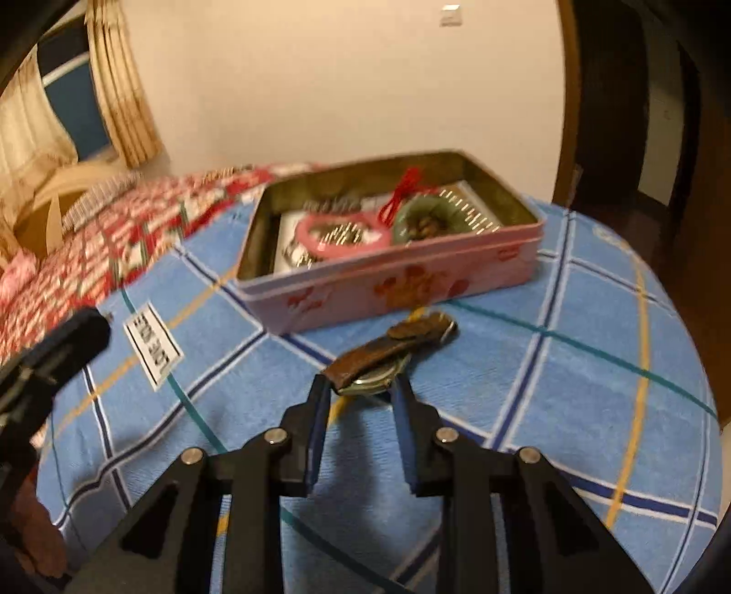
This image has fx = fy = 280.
**Question:** What's the distance to point (x=353, y=437) from the camera position? [metres] Reply in plain English.
**Answer:** 0.125 m or so.

**Question:** From the camera's point of view, which is nearer: point (x=588, y=293) or point (x=274, y=462)? Reply in plain English.
**Answer:** Point (x=274, y=462), by the look of it.

**Question:** In this picture, how far from the camera is point (x=216, y=119)? [metres] Reply in plain English.
**Answer:** Point (x=216, y=119) sits about 1.475 m away.

**Question:** Quick one: depth of point (x=473, y=384)? [metres] Reply in plain English.
**Answer:** I'd say 0.132 m.

**Question:** Of point (x=224, y=125) and point (x=374, y=109), which lies nearer to the camera? Reply in plain English.
**Answer:** Should be point (x=374, y=109).

**Question:** How much is the distance from point (x=224, y=125) to point (x=588, y=293)? [metres] Reply in plain English.
**Answer:** About 2.178 m.

